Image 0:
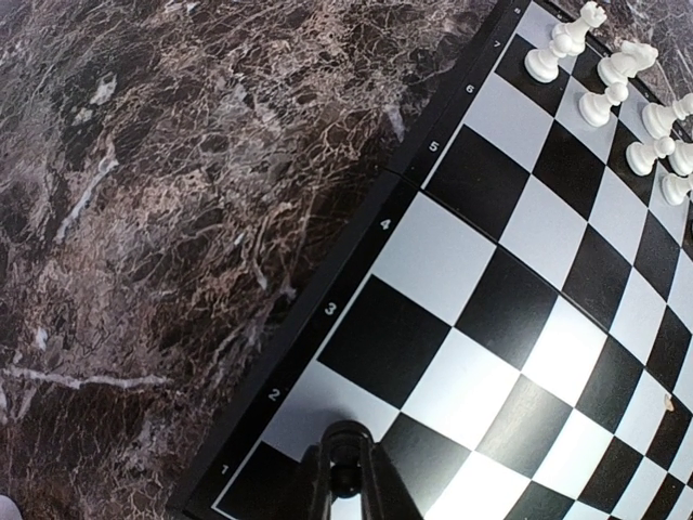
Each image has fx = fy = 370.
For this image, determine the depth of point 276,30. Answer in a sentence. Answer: From the viewpoint of this photo, point 276,30 is 13.9 centimeters away.
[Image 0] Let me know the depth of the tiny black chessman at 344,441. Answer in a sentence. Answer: The estimated depth of the tiny black chessman at 344,441 from the camera is 8.9 centimeters.
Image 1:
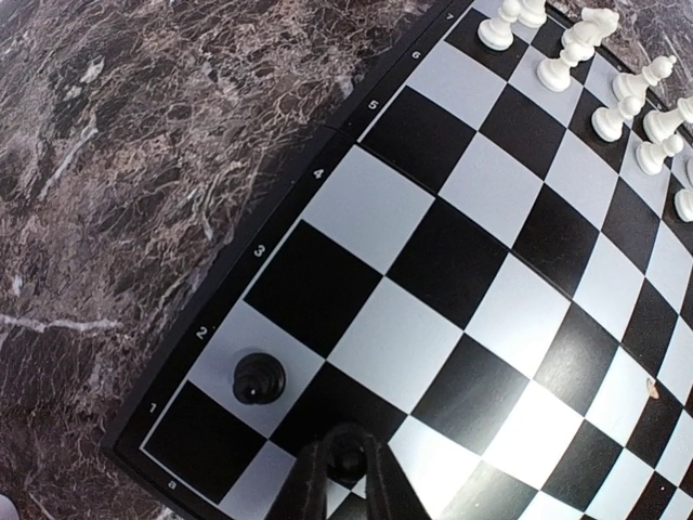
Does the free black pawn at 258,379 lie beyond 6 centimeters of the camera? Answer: yes
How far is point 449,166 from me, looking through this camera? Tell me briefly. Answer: The camera sees point 449,166 at a depth of 12.2 centimeters.
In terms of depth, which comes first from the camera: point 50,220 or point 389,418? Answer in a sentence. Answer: Of point 50,220 and point 389,418, the one in front from the camera's view is point 389,418.
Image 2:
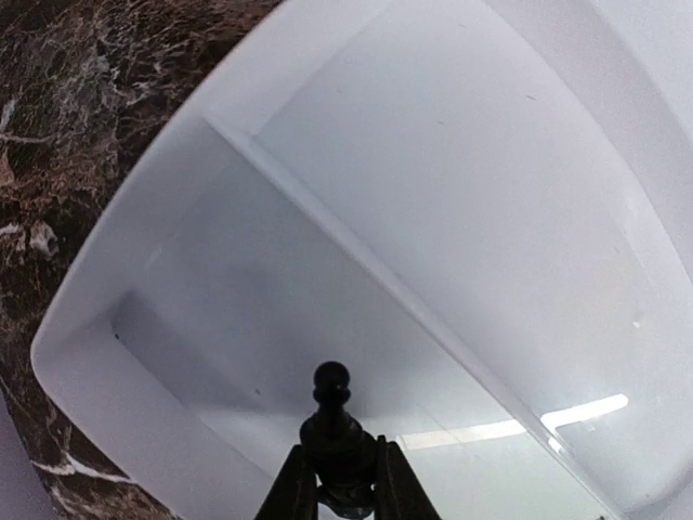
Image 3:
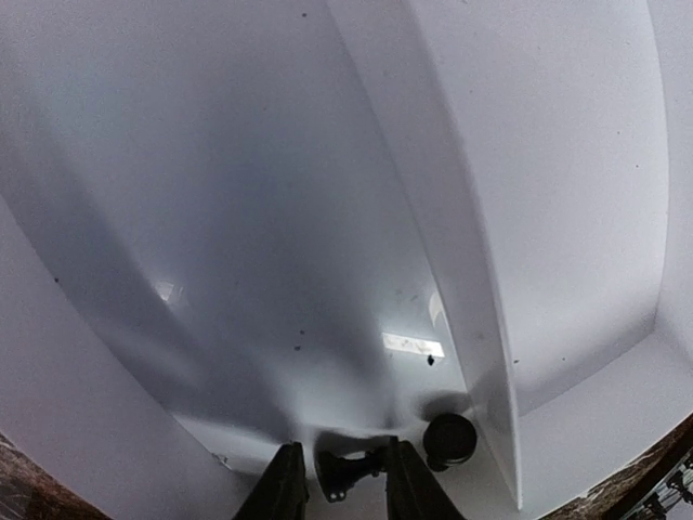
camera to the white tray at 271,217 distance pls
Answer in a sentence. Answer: Along the camera's viewing axis, the white tray at 271,217 is 6.8 centimeters out.
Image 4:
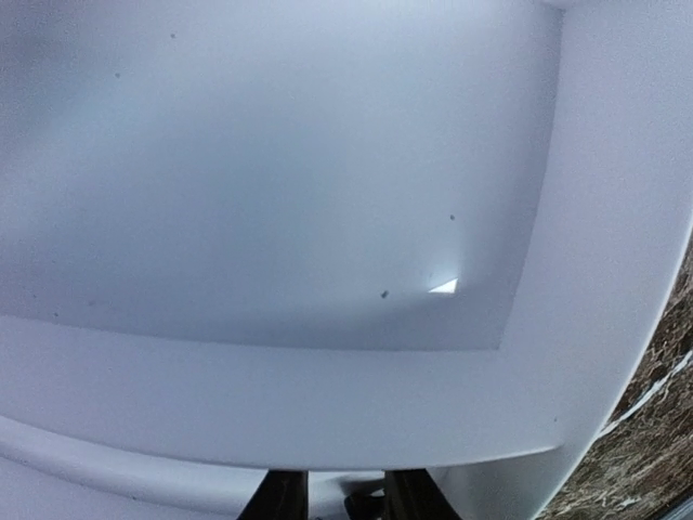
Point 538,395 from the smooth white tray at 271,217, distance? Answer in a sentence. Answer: The 3D distance between point 538,395 and the smooth white tray at 271,217 comes to 6.2 centimeters.
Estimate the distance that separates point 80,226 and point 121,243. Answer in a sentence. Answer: The vector from point 80,226 to point 121,243 has a length of 1.1 centimeters.
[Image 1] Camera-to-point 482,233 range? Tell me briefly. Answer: Point 482,233 has a depth from the camera of 11.8 centimeters.
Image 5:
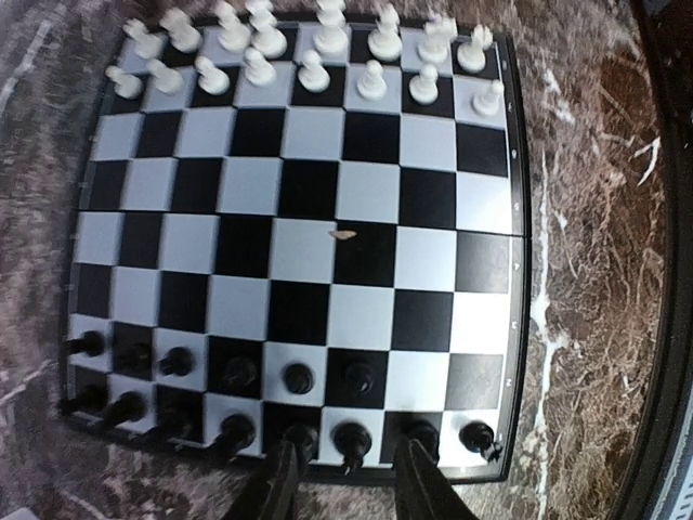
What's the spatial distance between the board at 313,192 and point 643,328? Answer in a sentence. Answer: Taking depth into account, the board at 313,192 and point 643,328 are 24.1 centimeters apart.
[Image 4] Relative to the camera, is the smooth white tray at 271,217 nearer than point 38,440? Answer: yes
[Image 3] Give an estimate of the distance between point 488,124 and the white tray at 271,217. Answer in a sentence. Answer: The distance from point 488,124 to the white tray at 271,217 is 4.6 centimeters.
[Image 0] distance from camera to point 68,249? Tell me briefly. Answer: Point 68,249 lies at roughly 12.2 centimeters from the camera.
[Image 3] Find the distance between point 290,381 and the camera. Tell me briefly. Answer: The range from the camera to point 290,381 is 8.7 centimeters.
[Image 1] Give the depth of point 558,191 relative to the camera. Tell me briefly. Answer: The z-distance from the camera to point 558,191 is 12.2 centimeters.
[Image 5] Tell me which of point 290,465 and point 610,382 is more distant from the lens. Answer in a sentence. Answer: Between point 290,465 and point 610,382, the greater distance from the camera belongs to point 610,382.
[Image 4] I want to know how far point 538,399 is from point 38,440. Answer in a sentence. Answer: The real-world distance between point 538,399 and point 38,440 is approximately 15.4 centimeters.
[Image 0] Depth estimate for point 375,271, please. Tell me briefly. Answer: In camera coordinates, point 375,271 has a depth of 11.5 centimeters.
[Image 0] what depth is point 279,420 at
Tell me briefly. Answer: The z-distance from the camera to point 279,420 is 10.7 centimeters.
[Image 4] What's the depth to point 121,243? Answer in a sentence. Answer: The estimated depth of point 121,243 from the camera is 6.7 centimeters.
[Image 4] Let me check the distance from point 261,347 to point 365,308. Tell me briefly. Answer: Point 261,347 and point 365,308 sit about 2.4 centimeters from each other.
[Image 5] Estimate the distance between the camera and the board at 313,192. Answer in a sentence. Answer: Looking through the camera, the board at 313,192 is about 19.0 centimeters away.
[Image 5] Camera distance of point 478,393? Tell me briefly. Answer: The camera sees point 478,393 at a depth of 17.9 centimeters.
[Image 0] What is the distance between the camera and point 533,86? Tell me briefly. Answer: In camera coordinates, point 533,86 has a depth of 12.9 centimeters.
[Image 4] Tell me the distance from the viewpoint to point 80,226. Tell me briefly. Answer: The camera is separated from point 80,226 by 6.5 centimeters.
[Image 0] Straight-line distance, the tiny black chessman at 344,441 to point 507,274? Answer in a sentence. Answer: Between the tiny black chessman at 344,441 and point 507,274, the distance is 7.6 centimeters.
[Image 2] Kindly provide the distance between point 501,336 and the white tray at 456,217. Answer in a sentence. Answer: Taking depth into account, point 501,336 and the white tray at 456,217 are 3.8 centimeters apart.
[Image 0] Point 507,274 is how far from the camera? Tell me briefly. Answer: In camera coordinates, point 507,274 has a depth of 11.8 centimeters.
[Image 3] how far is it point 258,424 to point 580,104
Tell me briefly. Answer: Between point 258,424 and point 580,104, the distance is 11.2 centimeters.
